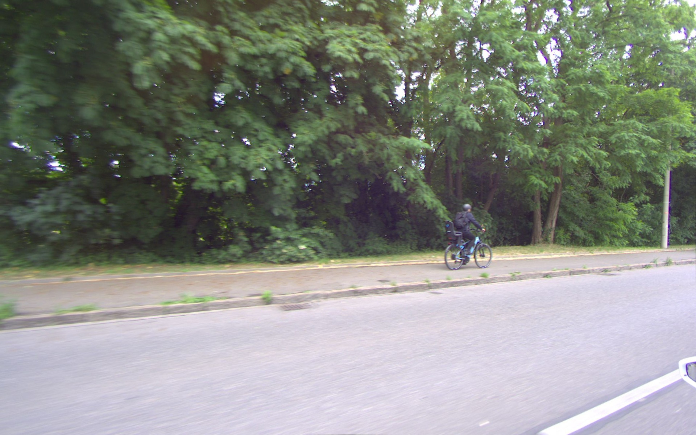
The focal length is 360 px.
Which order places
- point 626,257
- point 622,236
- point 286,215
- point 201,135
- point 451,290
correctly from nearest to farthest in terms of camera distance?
point 451,290 < point 201,135 < point 286,215 < point 626,257 < point 622,236

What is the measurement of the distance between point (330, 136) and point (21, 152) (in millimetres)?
7078

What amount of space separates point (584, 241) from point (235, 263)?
18.7m

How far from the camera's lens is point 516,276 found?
9.96 m

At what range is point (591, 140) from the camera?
13841 mm

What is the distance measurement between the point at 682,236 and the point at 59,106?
36311 millimetres

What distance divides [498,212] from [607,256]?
22.7 ft

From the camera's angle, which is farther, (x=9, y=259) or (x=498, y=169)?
(x=498, y=169)

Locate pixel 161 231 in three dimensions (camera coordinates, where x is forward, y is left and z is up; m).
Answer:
(11.31, 6.00, -0.35)

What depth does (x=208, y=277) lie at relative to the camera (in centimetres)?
741

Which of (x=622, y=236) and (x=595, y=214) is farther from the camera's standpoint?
(x=622, y=236)

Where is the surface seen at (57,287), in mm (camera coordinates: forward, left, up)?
(6150, 5052, -1114)

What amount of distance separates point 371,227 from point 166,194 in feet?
25.5

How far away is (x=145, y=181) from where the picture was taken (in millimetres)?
9781

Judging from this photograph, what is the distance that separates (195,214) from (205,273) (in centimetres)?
453

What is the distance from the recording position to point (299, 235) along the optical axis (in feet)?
35.2

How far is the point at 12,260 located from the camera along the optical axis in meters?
7.79

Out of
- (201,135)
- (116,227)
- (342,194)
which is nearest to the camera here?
(201,135)

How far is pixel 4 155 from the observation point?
720 centimetres

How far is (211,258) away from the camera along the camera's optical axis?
986cm

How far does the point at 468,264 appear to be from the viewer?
10679 mm

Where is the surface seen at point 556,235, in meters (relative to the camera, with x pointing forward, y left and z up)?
(18.24, -10.54, -0.75)

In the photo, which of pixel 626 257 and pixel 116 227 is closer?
pixel 116 227
